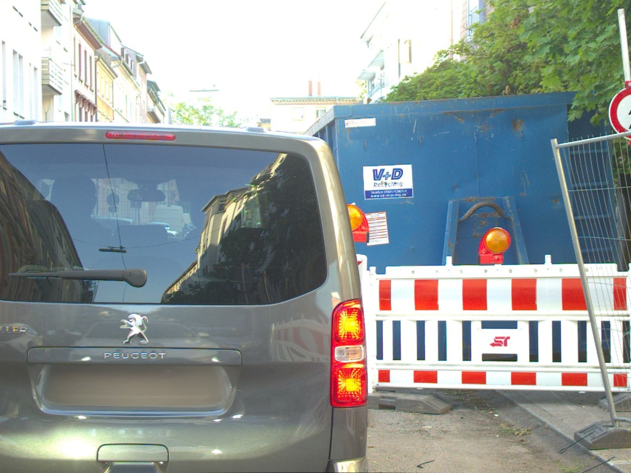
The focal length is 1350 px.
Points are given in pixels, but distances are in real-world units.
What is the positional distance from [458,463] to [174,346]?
412 centimetres

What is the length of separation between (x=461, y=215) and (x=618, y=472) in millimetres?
4448

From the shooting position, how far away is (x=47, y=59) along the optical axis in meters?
48.4

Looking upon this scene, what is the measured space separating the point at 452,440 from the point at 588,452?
47.0 inches

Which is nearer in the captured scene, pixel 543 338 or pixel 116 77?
pixel 543 338

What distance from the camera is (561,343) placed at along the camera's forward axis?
1239cm

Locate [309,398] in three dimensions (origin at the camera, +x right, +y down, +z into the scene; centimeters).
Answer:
(-2, 60, 502)

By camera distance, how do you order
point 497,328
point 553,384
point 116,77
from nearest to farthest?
point 553,384
point 497,328
point 116,77

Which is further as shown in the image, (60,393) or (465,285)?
(465,285)

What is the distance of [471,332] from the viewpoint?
40.4 feet

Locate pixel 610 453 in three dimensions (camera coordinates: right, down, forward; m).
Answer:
(1.86, 1.36, 8.54)

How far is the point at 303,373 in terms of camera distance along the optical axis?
5053mm

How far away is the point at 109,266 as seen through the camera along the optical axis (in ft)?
16.2

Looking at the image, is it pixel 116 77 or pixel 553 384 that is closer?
pixel 553 384

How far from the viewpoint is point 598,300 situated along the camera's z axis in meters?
10.4

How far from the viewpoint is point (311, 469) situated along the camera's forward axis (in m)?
5.03

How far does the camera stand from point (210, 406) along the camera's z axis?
4.99 metres

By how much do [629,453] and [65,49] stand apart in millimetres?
48099

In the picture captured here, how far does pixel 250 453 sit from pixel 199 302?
0.58 meters

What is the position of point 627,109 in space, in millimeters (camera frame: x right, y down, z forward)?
(2376, -962, 10306)

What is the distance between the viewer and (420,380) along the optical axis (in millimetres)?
10893

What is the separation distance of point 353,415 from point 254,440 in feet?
1.28

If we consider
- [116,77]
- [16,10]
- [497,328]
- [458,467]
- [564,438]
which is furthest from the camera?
[116,77]
